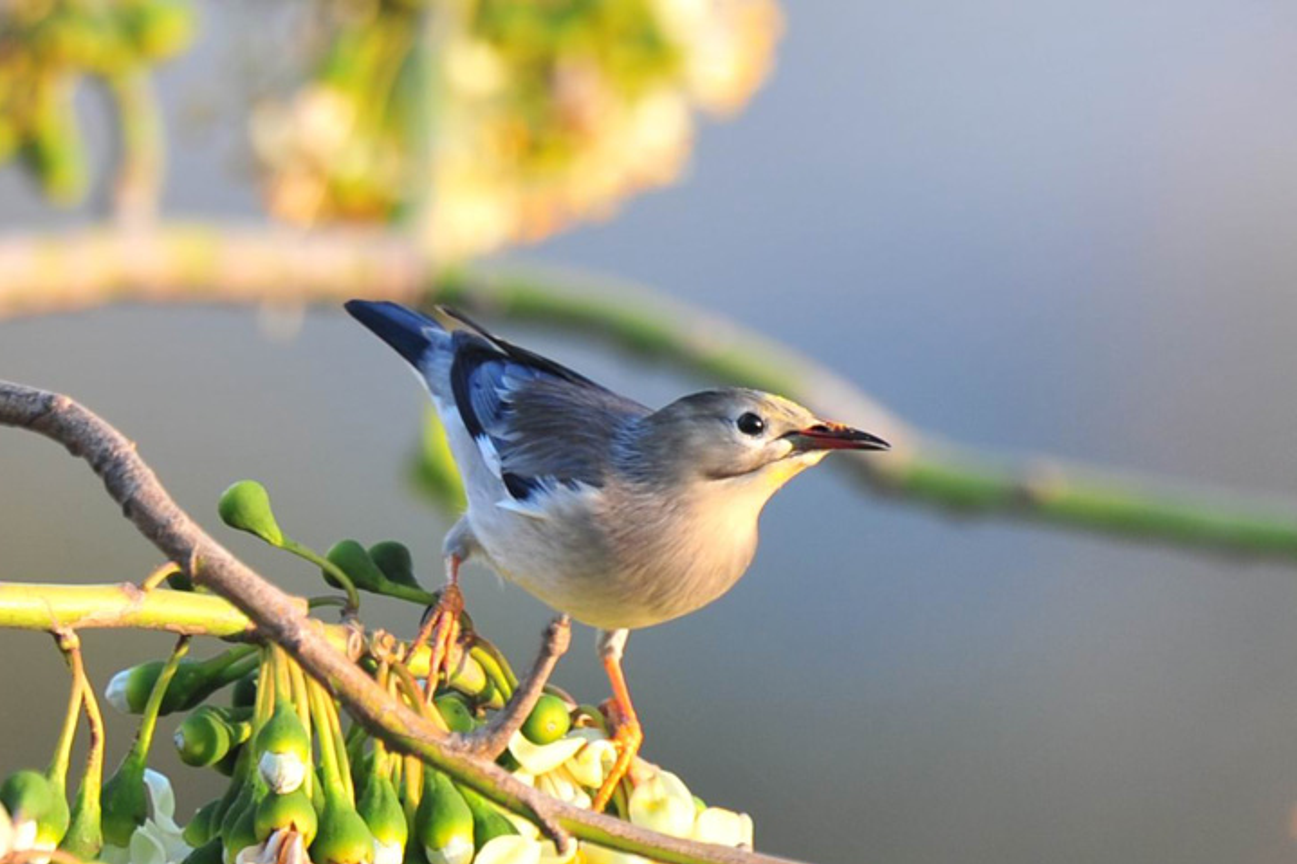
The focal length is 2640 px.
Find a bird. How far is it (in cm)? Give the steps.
Location: (599, 484)
Endpoints: (345, 305), (751, 560)
Span in pixels = √((751 − 345)² + (560 − 305)²) = 479 px
Actual span ≈ 12.8 cm
Distance from the camera = focal length × actual span ÷ span in pixels = 2640 × 12.8 ÷ 479 = 70.5 cm
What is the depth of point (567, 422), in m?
0.770
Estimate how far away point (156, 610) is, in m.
0.498
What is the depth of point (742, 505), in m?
0.696
